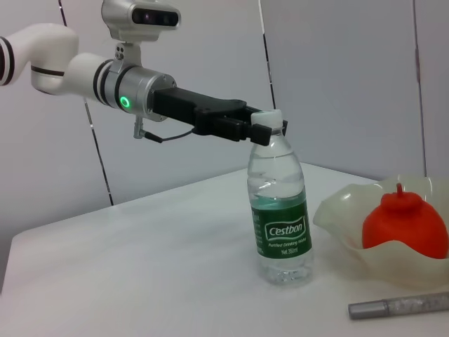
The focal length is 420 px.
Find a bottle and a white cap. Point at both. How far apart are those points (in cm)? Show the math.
Bottle: at (276, 186), depth ≈ 42.5 cm
White cap: at (271, 119), depth ≈ 41.4 cm
Difference across the image ≈ 6.7 cm
Depth difference = 42.5 - 41.4 = 1.1 cm
Straight-line distance = sqrt(difference across the image^2 + depth difference^2) = sqrt(6.7^2 + 1.1^2) = 6.8 cm
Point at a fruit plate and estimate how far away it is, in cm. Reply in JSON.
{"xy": [391, 261], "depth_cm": 39.5}
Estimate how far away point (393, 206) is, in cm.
44.8
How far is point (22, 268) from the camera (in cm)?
63.7
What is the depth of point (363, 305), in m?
0.377
